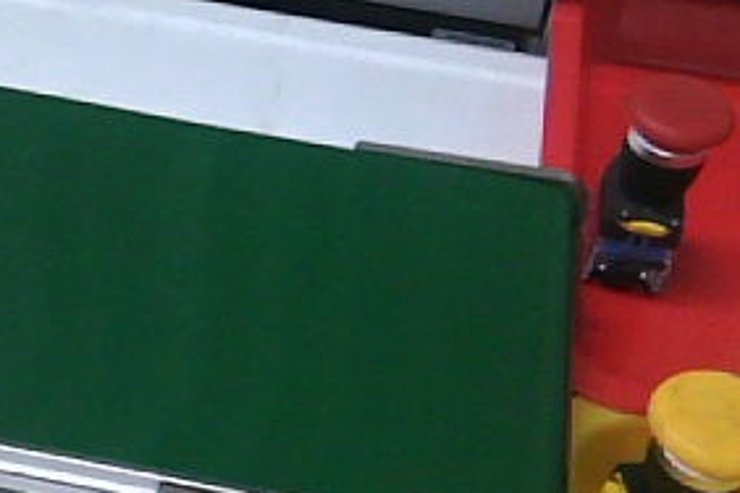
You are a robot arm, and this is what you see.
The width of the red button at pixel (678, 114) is 3.4 centimetres.
